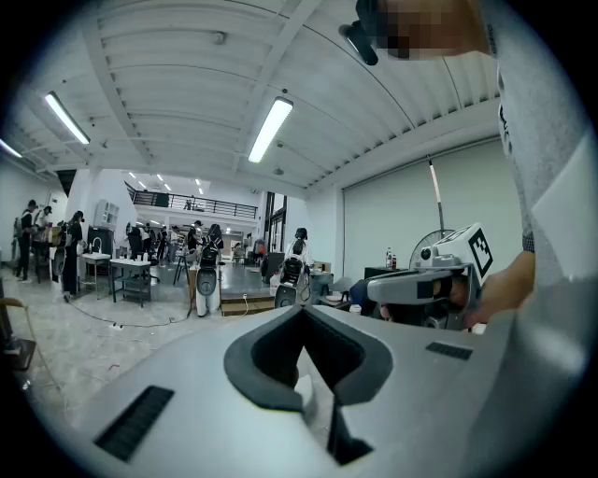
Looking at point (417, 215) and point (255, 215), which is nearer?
point (417, 215)

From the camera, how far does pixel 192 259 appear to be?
8.067 ft

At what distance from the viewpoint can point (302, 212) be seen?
3779mm

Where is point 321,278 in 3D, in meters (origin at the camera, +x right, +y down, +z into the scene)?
(0.410, 0.731, 2.402)

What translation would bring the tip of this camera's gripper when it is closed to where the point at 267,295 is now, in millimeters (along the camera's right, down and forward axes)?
(-645, 1158, 2657)

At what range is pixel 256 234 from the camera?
242.48 inches

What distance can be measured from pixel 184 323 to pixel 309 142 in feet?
10.599

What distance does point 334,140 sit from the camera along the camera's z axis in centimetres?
180.4

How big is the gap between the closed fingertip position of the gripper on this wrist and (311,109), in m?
1.957

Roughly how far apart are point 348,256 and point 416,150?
2.023 m

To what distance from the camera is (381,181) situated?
2.046 m

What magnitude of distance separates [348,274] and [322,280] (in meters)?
0.547

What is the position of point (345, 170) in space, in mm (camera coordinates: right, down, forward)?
(873, -1251, 2427)

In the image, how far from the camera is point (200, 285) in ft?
5.885

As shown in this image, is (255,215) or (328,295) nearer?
(328,295)

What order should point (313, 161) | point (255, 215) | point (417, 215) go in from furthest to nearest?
point (255, 215) → point (313, 161) → point (417, 215)

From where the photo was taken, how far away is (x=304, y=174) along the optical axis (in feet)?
9.362

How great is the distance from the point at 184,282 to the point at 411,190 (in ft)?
14.676

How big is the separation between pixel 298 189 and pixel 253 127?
202.4 cm

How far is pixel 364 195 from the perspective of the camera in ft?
7.683

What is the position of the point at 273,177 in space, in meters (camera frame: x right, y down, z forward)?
(-0.568, -1.343, 3.028)

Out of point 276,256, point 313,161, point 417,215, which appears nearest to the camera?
point 417,215

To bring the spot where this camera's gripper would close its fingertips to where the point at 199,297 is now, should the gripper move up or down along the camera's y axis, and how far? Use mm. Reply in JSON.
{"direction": "down", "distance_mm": 893}

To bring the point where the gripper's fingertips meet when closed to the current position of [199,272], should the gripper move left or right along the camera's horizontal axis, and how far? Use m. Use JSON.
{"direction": "left", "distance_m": 1.481}

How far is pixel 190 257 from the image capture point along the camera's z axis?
245.1cm

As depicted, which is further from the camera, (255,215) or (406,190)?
(255,215)

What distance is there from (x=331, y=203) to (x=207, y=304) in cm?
298.0
